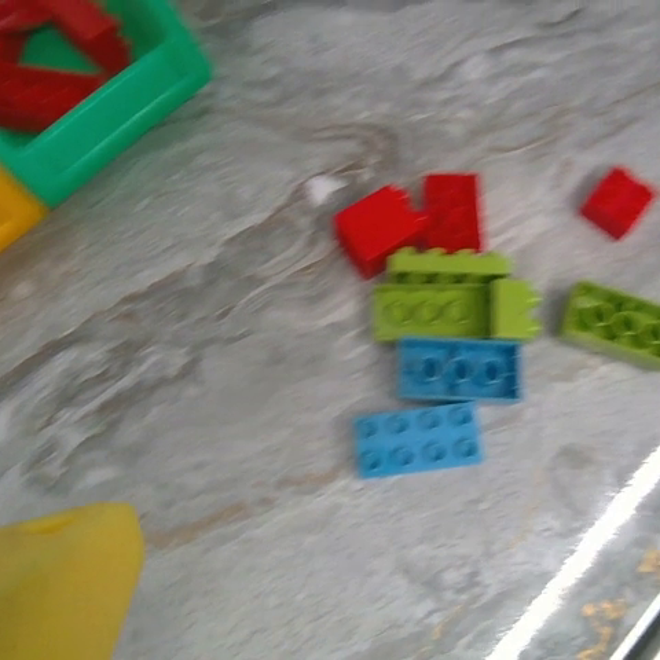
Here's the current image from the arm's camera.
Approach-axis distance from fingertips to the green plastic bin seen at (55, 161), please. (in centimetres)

21.9 cm.

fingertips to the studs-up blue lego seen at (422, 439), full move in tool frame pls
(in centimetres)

Right by 0.8 cm, down by 9.6 cm, forward by 15.5 cm.

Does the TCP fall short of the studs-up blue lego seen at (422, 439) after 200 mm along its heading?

Nope.

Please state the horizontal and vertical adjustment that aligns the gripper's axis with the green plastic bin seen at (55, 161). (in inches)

Left by 7.2 in, up by 1.2 in.

